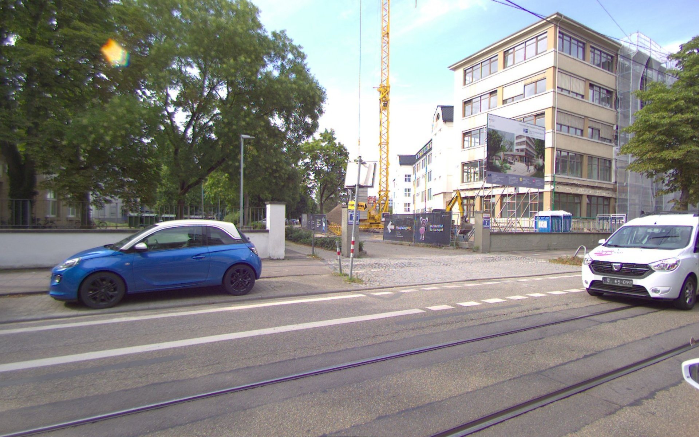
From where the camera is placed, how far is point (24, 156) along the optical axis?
56.1 feet

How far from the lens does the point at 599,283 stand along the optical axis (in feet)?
26.4

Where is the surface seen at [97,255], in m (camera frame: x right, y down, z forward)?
(-4.36, 0.57, 6.14)

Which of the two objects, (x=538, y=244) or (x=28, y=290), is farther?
(x=538, y=244)

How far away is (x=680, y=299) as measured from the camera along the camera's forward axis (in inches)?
278

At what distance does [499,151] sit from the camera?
1914 cm

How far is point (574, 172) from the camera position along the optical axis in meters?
42.1

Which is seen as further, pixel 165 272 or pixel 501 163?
pixel 501 163

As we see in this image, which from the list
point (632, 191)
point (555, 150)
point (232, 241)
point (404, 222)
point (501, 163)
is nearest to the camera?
point (232, 241)

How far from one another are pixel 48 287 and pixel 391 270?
7935 mm

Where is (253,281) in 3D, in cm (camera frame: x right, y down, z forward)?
(-232, 136, 842)

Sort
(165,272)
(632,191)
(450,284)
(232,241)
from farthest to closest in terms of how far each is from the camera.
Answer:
(632,191) > (450,284) > (232,241) > (165,272)

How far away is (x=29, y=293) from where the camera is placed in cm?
689

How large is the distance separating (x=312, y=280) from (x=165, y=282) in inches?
127

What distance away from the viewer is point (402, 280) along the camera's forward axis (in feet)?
30.2

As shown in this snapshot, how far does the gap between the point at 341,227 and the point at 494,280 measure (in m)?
6.27

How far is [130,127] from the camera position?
15.0 meters

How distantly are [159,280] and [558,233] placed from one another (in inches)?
834

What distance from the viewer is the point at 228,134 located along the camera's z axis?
18645mm

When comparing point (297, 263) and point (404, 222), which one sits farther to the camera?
point (404, 222)

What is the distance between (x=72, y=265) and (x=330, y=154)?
36.8m

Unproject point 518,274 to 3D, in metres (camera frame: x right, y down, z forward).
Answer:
(5.17, 1.60, 11.15)

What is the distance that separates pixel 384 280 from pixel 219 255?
4.12 m
